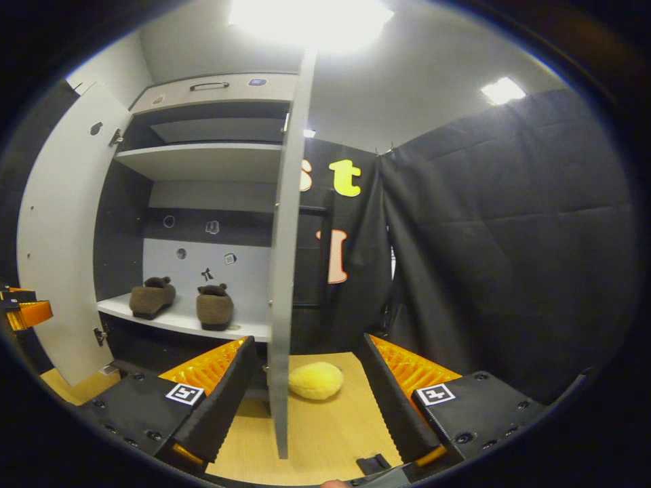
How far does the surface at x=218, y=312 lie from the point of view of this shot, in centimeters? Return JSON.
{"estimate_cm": 38}

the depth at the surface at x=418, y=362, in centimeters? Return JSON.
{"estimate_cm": 10}

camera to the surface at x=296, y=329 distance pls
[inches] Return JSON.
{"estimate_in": 42}

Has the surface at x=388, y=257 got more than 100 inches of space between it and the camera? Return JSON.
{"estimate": false}

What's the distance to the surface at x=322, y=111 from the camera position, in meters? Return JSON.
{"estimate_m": 1.23}

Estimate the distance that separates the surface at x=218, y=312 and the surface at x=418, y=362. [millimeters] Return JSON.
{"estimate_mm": 396}

